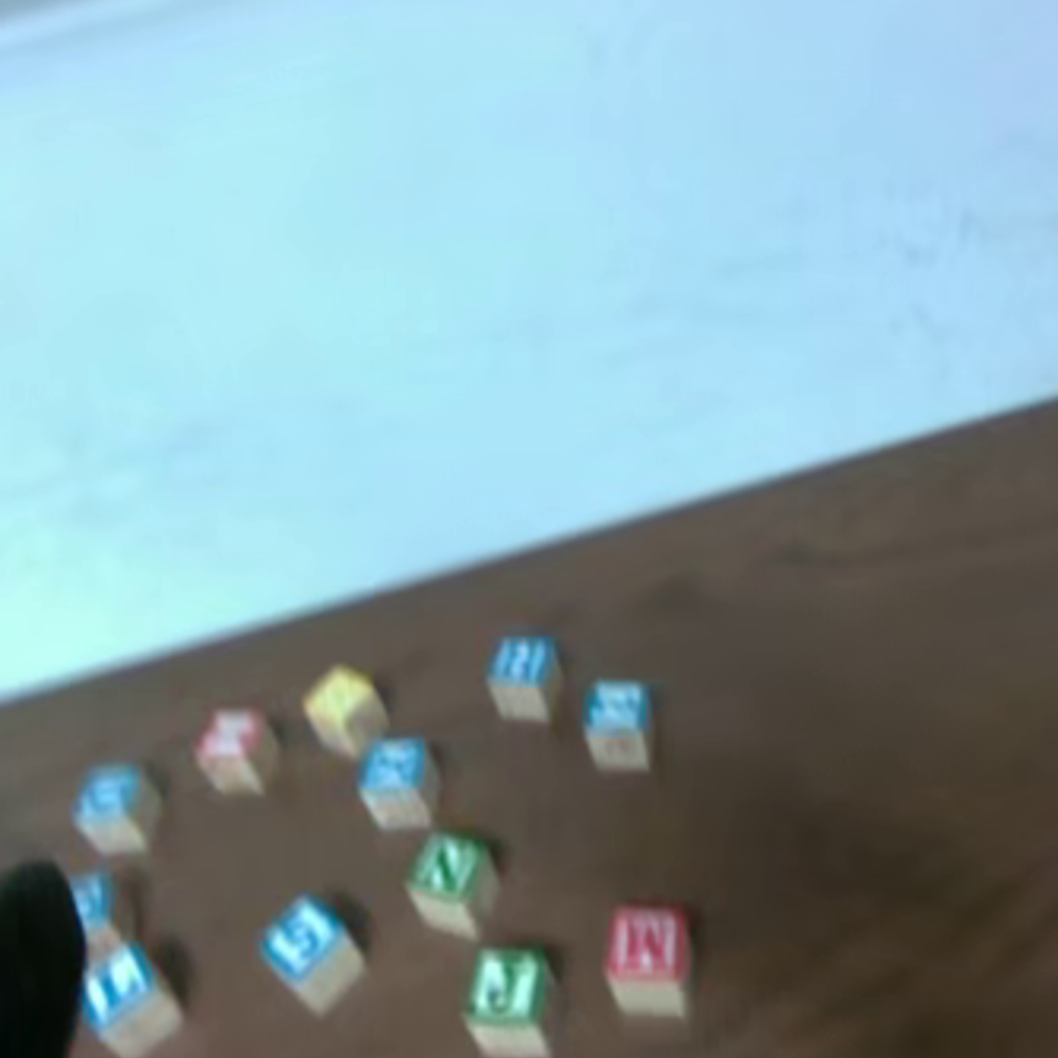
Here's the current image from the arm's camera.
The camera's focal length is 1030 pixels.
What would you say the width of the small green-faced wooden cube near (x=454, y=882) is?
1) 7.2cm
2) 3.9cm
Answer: 2
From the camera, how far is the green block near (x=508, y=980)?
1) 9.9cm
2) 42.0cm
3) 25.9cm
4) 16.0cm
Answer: 2
